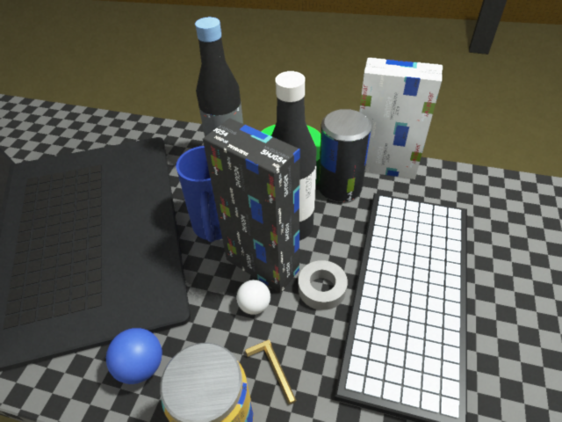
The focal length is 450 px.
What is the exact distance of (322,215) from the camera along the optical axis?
640 millimetres

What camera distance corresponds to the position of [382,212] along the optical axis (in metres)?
0.62

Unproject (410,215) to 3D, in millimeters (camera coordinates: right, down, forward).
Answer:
(178, 7, 613)

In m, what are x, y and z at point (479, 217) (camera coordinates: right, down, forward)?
(0.280, 0.009, 0.629)

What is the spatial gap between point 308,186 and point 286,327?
0.17 metres

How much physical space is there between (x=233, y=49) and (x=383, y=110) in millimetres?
2078

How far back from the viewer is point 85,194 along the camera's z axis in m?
0.66

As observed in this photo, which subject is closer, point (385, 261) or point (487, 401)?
point (487, 401)

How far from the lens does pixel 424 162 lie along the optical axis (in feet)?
2.33

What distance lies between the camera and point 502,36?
2.51 meters

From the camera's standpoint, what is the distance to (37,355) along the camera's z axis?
1.628 ft

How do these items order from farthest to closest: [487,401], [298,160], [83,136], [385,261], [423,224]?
[83,136] > [423,224] > [385,261] > [487,401] > [298,160]

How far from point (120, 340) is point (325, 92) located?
1907mm

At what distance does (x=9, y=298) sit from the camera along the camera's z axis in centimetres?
54.6

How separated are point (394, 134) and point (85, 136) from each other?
1.718 ft

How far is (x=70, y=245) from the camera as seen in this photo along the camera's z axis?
23.57 inches

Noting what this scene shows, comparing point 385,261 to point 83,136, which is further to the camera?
point 83,136

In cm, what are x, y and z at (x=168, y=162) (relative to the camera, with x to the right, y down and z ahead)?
(-18.4, -7.9, 72.7)

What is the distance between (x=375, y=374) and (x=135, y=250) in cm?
33.9

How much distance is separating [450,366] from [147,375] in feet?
1.04

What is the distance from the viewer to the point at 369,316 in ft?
1.68

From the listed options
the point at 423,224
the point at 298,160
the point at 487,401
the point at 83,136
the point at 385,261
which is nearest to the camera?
the point at 298,160
